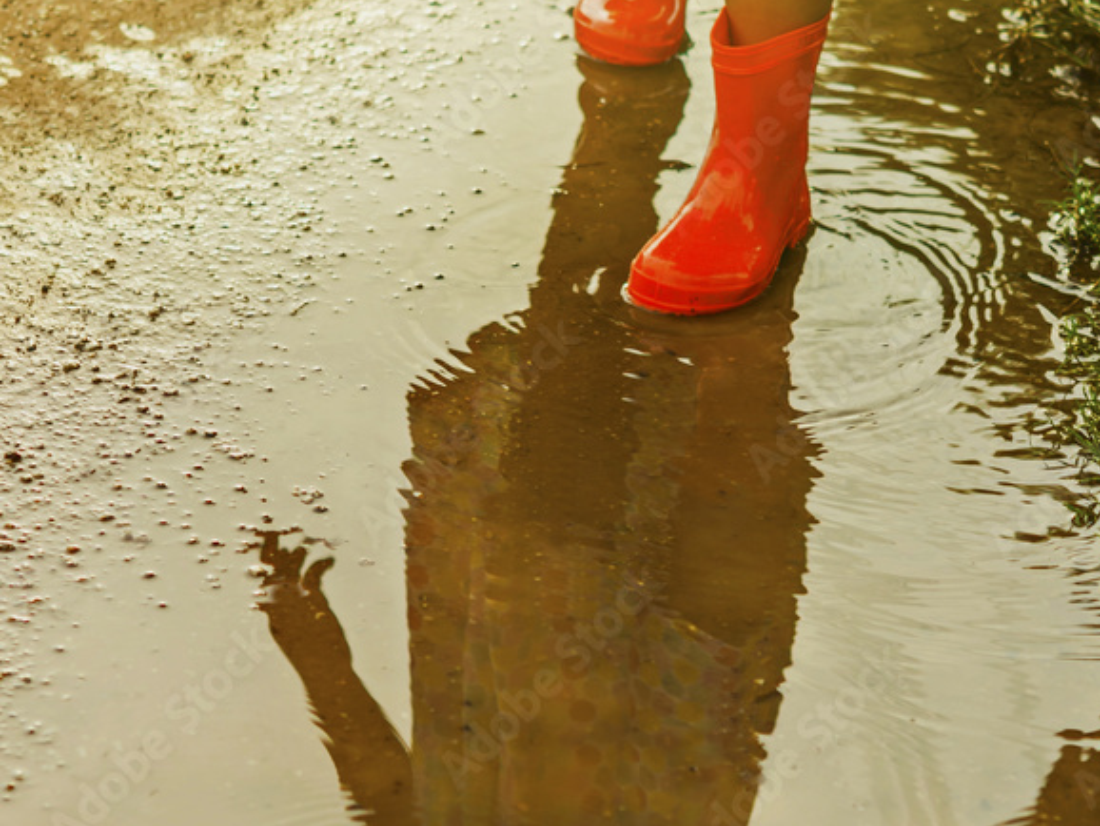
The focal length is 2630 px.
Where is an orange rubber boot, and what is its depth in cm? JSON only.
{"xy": [741, 179], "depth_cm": 153.9}
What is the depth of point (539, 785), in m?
1.28
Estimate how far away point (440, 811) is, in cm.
126.5
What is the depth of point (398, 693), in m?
1.31
